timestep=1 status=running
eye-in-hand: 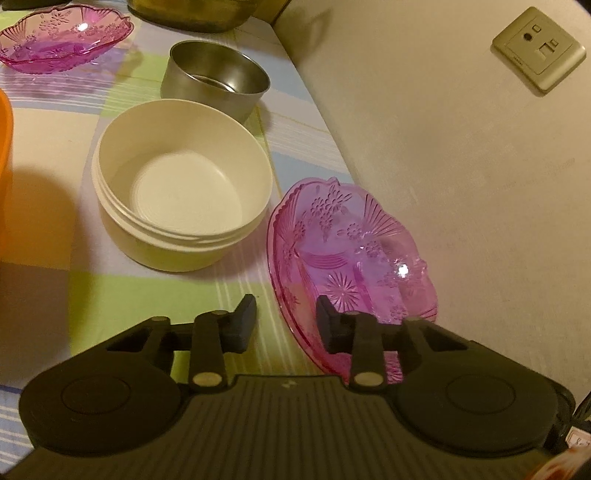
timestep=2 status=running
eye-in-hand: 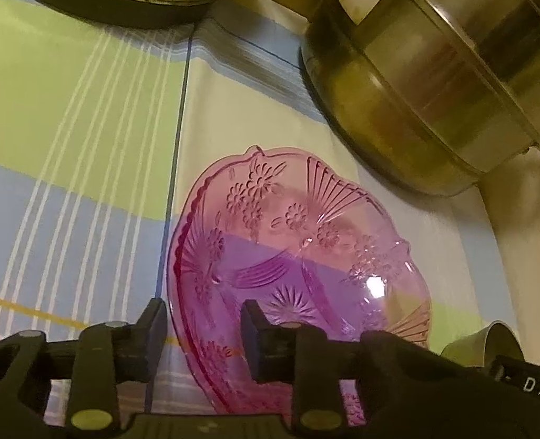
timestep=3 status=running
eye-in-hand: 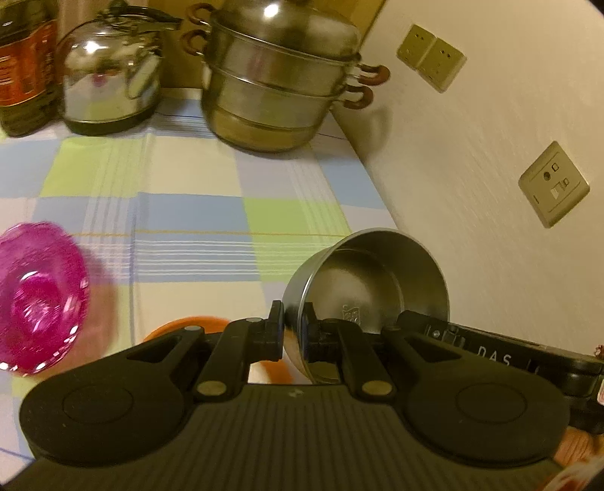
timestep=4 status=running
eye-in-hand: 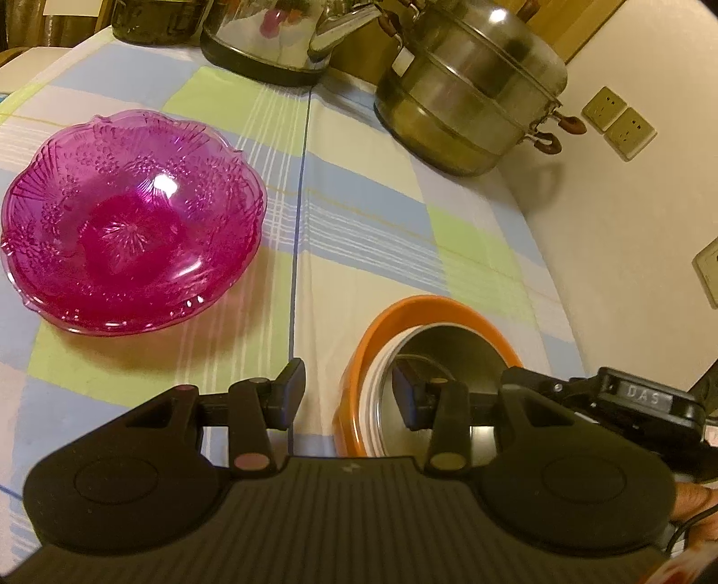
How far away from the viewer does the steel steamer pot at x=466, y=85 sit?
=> 386 millimeters
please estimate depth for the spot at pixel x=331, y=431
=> 209 millimeters
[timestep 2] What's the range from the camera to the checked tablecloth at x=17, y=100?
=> 189 millimeters
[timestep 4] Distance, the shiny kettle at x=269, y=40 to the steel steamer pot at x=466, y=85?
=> 284 millimeters
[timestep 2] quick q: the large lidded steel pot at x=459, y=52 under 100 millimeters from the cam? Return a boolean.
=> false
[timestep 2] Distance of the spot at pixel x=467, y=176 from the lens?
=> 350 millimeters
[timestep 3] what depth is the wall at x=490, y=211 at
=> 353 millimeters
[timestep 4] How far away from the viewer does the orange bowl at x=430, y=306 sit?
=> 194 millimeters
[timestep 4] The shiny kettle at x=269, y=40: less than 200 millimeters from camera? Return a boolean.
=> false
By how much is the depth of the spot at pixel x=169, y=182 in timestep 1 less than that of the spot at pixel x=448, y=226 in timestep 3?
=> 234 millimeters
